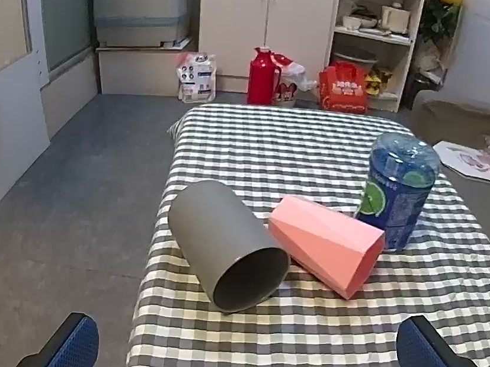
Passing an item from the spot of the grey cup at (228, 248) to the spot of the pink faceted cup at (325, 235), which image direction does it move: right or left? Right.
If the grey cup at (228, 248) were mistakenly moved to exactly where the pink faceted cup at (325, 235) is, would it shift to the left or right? Right.
